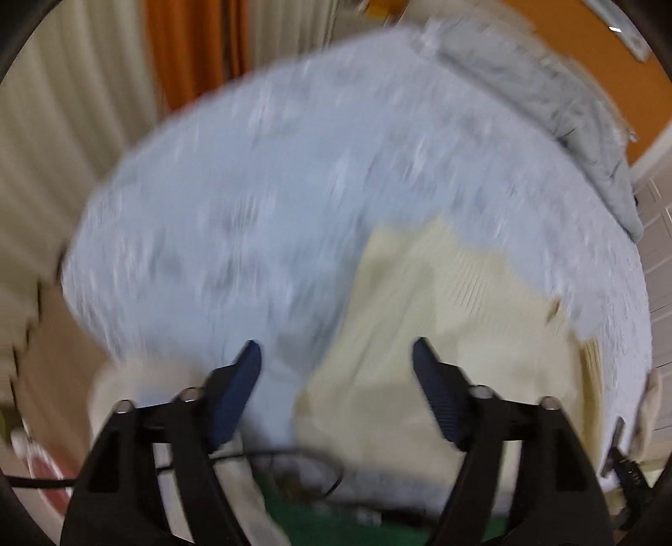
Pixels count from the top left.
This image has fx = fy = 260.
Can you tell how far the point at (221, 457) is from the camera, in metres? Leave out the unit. 0.171
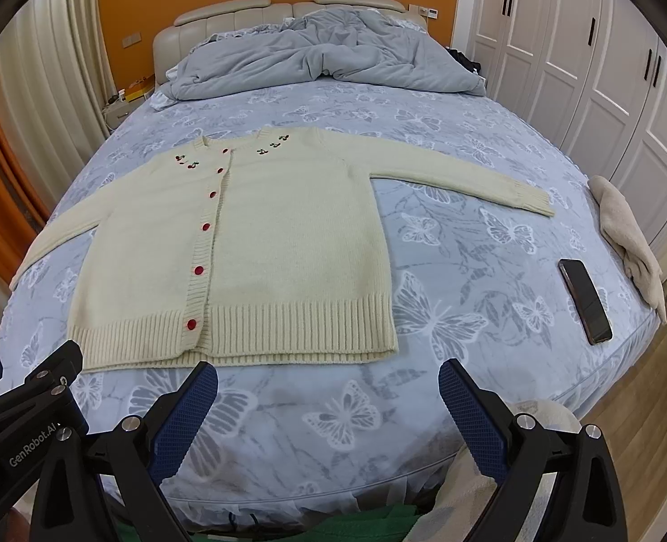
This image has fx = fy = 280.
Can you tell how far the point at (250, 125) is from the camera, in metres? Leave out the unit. 0.708
